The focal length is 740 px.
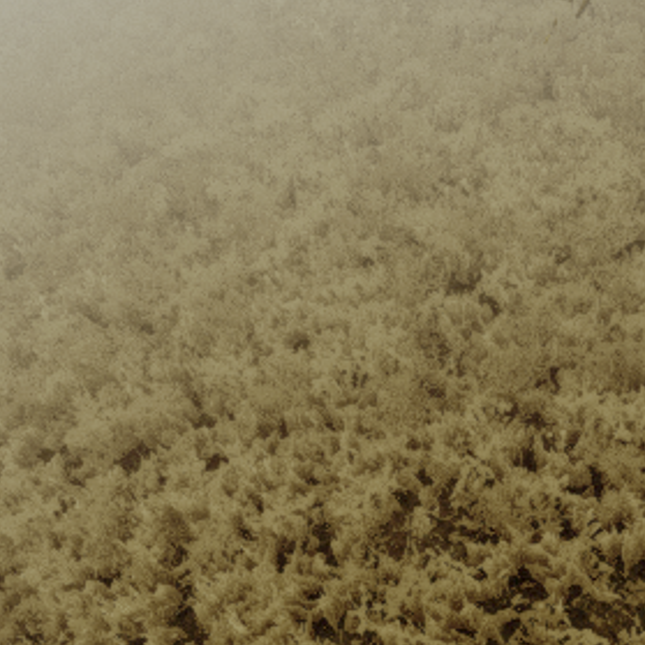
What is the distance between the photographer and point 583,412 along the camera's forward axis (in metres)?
5.82

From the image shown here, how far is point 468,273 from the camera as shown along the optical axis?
7.46 meters

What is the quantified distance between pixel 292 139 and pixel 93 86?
542cm

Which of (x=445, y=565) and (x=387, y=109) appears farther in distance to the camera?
(x=387, y=109)

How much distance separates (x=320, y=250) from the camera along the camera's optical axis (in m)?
7.88

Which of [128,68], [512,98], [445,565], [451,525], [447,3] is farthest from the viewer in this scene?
[128,68]

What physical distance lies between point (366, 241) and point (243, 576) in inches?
143

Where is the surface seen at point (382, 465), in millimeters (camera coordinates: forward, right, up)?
(6122, 498, -1181)

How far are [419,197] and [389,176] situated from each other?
530 millimetres

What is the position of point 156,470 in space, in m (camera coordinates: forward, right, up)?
(6.77, -1.52, -1.35)

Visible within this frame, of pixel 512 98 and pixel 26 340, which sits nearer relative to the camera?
pixel 26 340

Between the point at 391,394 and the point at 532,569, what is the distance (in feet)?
5.94

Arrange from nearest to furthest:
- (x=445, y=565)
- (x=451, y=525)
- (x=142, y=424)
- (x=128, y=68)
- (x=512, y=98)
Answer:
(x=445, y=565) → (x=451, y=525) → (x=142, y=424) → (x=512, y=98) → (x=128, y=68)

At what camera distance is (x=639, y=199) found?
7672 millimetres

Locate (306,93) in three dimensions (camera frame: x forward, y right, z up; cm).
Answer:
(1012, -22, 315)

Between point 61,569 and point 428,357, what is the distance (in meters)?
3.65

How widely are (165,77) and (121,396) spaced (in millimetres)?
7223

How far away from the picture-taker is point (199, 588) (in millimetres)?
5613

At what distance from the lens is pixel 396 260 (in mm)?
7096

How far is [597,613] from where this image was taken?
5002mm

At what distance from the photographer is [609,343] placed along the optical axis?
6.12 m

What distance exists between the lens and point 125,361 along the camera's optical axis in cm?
758
